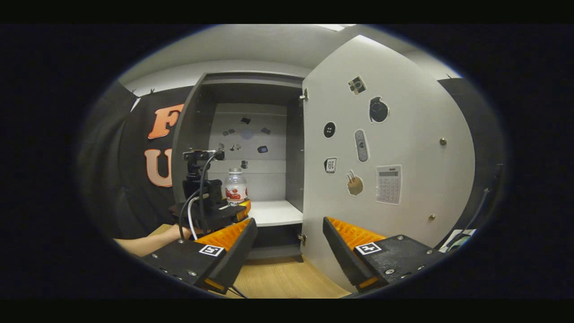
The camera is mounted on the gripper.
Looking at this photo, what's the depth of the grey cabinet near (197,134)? 16.9 in
